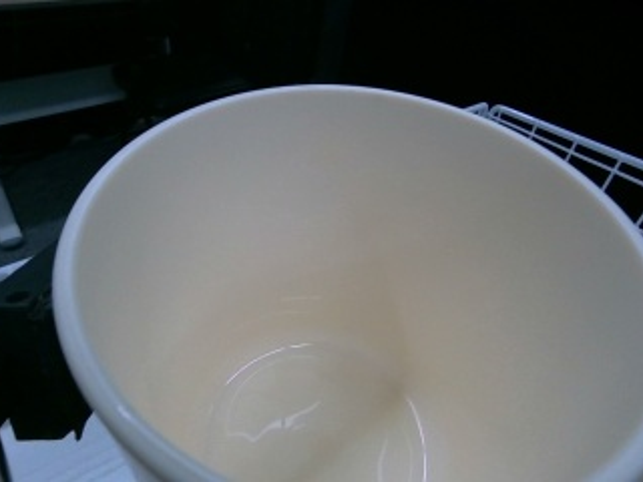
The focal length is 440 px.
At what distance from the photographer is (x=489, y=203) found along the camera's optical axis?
0.358ft

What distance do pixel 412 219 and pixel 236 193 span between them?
53 mm

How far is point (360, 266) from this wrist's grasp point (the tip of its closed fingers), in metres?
0.039

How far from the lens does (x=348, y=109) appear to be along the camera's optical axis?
0.116 metres

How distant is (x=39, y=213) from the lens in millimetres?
1545

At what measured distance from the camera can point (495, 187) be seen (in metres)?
0.106

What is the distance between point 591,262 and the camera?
0.088 metres

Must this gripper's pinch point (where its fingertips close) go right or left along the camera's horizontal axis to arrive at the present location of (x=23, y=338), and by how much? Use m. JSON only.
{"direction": "left", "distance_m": 0.050}

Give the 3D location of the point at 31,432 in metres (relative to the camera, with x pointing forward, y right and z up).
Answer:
(0.071, -0.049, -0.032)

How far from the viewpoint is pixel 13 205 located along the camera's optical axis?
1.555m

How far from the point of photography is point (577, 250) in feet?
0.298

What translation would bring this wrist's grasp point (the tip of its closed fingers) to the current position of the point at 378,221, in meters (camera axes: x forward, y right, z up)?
(0.027, 0.014, 0.008)

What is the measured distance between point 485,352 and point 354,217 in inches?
2.13

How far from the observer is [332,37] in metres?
1.247

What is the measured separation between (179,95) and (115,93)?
35.0cm

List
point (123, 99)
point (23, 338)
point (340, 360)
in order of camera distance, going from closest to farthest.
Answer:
point (23, 338) → point (340, 360) → point (123, 99)

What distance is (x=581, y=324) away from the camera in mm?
89

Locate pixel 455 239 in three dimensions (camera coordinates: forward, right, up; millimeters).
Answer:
(124, 37, 0)

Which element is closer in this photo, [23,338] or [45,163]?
[23,338]

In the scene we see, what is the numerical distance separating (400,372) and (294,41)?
141.6 centimetres

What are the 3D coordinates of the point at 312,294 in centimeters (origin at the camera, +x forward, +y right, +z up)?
(15.4, -0.3, -1.9)

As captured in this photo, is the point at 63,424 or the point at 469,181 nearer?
the point at 63,424

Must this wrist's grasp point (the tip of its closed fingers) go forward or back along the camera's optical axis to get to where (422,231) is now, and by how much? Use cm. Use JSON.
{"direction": "forward", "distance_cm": 2.0}

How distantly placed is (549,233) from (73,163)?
2.065 meters

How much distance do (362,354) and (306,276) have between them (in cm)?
3.6

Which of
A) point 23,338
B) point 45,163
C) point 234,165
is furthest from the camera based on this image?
point 45,163
